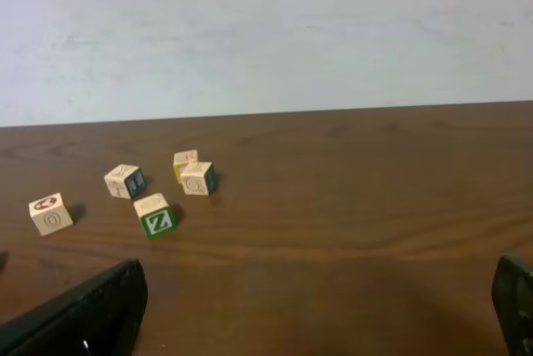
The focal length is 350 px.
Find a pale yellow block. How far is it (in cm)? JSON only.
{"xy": [50, 215], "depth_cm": 36.9}
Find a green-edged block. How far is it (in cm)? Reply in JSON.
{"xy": [158, 221], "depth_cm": 36.1}
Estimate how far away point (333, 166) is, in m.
0.461
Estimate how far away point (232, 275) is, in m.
0.314
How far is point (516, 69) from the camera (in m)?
0.576
